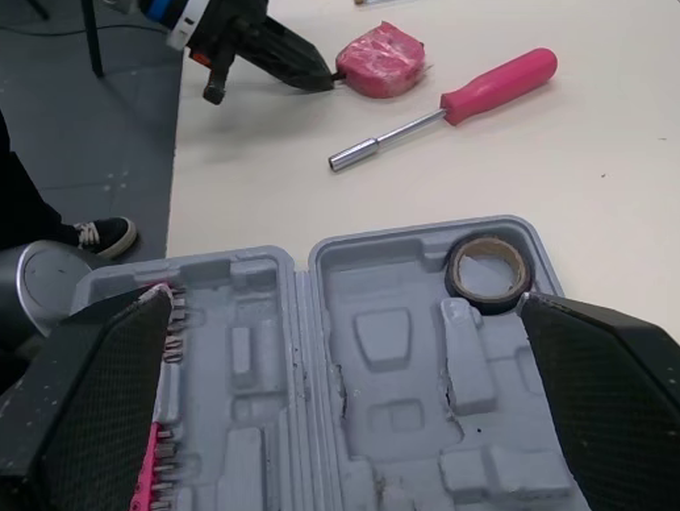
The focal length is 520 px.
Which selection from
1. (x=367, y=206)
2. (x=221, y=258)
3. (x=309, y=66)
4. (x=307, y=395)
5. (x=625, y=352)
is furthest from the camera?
(x=309, y=66)

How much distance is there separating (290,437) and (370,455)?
0.04m

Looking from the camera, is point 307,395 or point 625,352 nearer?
point 625,352

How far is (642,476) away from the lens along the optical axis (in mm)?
69

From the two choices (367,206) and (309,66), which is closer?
(367,206)

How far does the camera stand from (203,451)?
226mm

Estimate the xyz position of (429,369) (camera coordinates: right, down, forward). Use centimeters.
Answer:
(4.2, 5.4, 24.5)

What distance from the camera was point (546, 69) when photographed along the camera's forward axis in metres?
0.34

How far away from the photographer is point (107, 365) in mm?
68

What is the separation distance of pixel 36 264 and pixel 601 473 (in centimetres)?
37.8

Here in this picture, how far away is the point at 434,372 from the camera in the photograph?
24.4 centimetres

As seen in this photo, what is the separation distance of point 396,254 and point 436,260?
2.2cm

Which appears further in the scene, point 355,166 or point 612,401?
point 355,166

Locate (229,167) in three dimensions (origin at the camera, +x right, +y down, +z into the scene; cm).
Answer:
(-7.4, -5.8, 34.4)

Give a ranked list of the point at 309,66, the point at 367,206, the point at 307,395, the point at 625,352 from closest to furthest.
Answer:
the point at 625,352, the point at 307,395, the point at 367,206, the point at 309,66

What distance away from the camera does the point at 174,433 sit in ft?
0.76

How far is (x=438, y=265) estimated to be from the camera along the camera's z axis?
0.903 ft

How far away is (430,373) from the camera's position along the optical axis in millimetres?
244

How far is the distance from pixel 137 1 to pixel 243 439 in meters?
0.27

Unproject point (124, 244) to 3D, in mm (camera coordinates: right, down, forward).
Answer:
(-500, -25, 1167)

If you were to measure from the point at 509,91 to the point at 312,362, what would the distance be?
22.6 centimetres

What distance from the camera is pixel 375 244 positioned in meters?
0.28

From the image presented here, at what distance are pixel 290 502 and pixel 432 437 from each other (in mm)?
68
